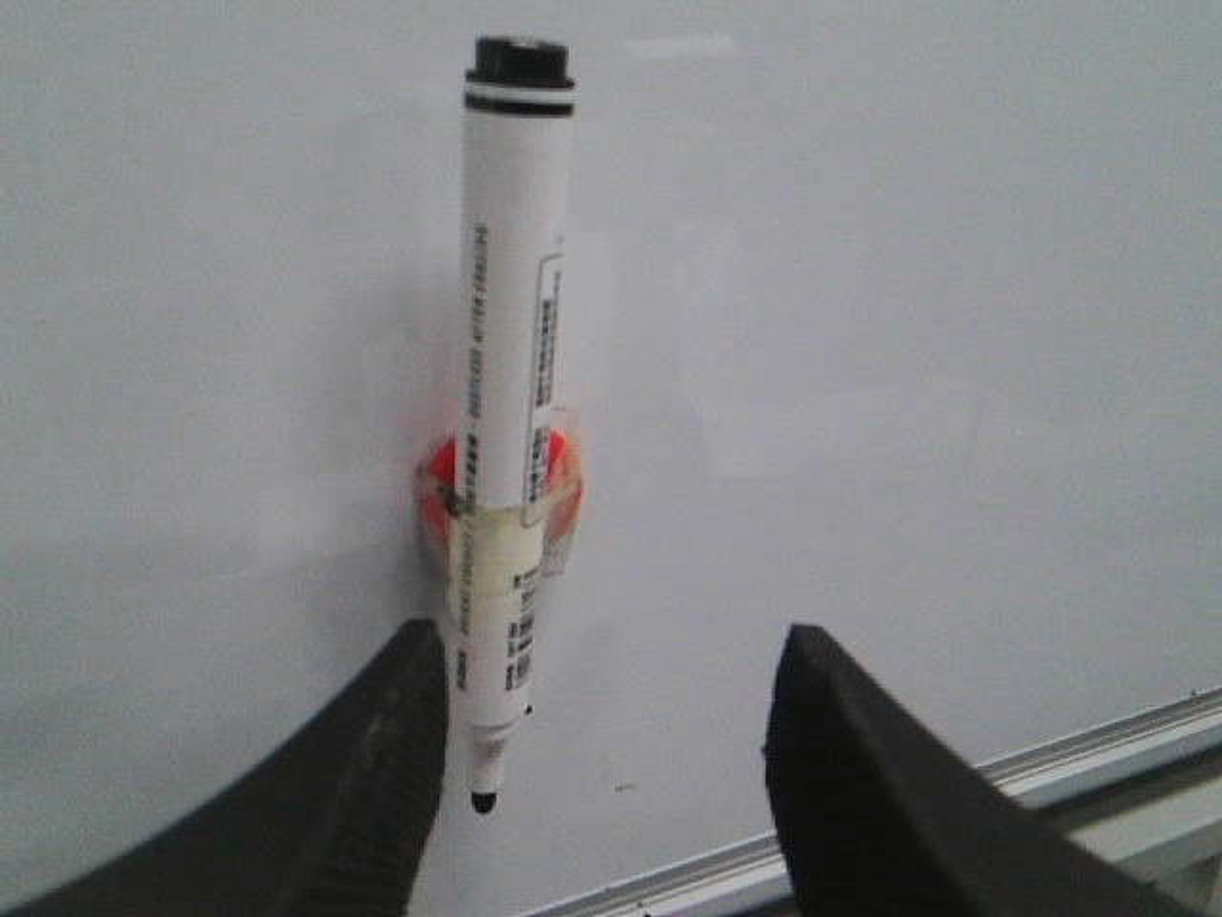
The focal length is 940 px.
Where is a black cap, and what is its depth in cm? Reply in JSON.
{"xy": [506, 62], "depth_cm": 12.7}
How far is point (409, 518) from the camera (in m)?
0.185
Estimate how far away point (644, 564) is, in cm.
20.7
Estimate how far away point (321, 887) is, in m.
0.064
